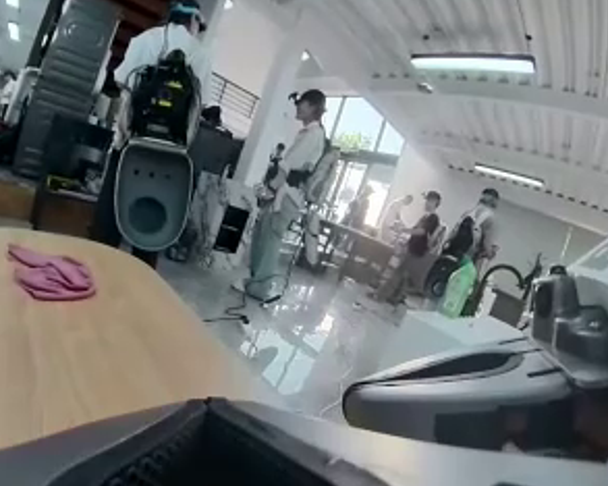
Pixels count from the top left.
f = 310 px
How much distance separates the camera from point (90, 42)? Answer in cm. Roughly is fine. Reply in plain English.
As far as I can tell, point (90, 42) is 184 cm from the camera.
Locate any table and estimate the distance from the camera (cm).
(9, 368), 23 cm
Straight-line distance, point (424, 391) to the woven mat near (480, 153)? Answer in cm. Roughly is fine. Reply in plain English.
I can't see the woven mat here.
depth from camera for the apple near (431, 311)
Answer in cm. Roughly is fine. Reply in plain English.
This image doesn't seem to have an apple in it.
